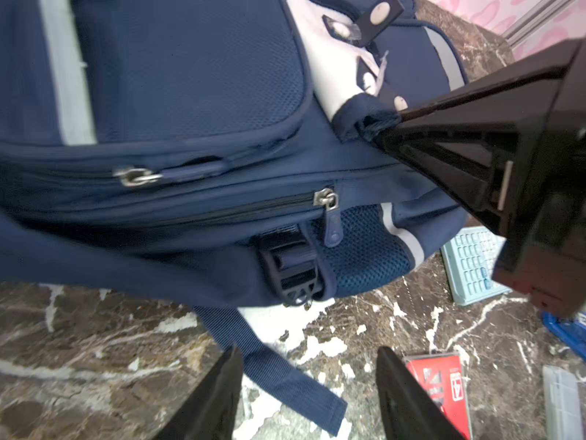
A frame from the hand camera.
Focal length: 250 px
(1) Is the camera more than 30 centimetres away from the black buckle near 292,267? (Y/N)
Solution: N
(2) Which object lies further away from the lens, the surface at 108,187 or the loose strap near 276,366?
Solution: the loose strap near 276,366
(3) Estimate the distance between the camera and the surface at 177,248.
Solution: 12.9 centimetres
(4) what is distance between the loose strap near 276,366 and the black buckle near 292,267
Solution: 9.1 centimetres
(5) Estimate the distance that separates the surface at 108,187 and the surface at 372,409.
Solution: 24.5 centimetres
